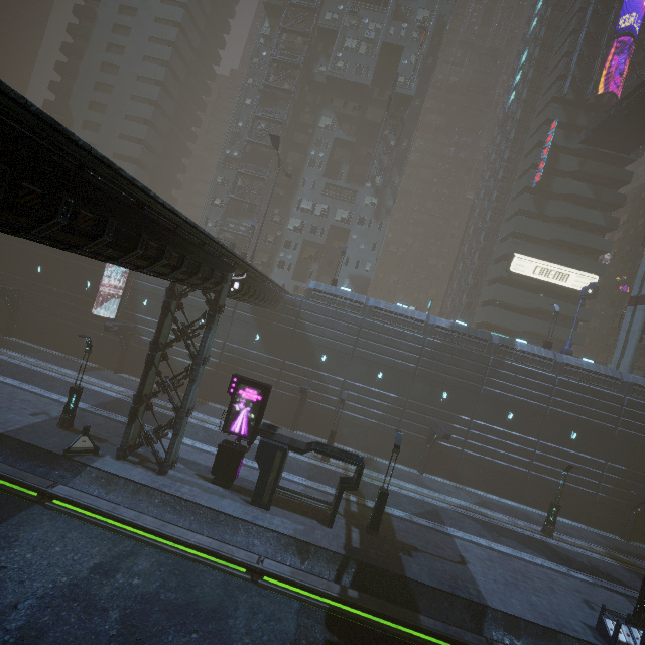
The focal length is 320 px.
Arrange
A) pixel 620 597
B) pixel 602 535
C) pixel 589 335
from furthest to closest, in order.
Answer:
pixel 589 335, pixel 602 535, pixel 620 597

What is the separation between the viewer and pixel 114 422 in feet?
70.0

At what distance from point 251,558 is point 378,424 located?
58.7 feet

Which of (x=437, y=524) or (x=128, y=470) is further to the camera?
(x=437, y=524)

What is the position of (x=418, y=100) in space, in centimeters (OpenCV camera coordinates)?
(1337, -3088, 4481)

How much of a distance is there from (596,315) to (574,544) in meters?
45.4

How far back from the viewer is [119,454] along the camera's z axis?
17344mm

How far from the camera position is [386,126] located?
44906 mm

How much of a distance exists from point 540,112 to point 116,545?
62055 mm

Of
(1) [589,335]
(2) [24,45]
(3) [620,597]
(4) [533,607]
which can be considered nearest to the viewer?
(4) [533,607]

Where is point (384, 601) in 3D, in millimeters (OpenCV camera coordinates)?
(2652, 11921, 13797)

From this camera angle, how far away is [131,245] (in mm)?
9312

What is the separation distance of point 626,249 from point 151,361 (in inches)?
2697

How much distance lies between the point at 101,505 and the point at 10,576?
11.5 ft

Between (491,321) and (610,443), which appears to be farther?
(491,321)

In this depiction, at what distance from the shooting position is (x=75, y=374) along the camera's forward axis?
90.7 feet

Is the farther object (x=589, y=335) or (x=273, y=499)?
(x=589, y=335)

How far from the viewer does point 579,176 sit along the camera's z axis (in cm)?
4166

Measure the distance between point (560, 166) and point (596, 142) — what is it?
12.8 ft

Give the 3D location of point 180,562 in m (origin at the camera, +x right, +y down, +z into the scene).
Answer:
(-5.94, 10.08, 13.52)

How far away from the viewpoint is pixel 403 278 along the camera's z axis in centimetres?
6875

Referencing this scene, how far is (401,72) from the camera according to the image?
41969 millimetres

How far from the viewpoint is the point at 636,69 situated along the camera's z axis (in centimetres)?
4125
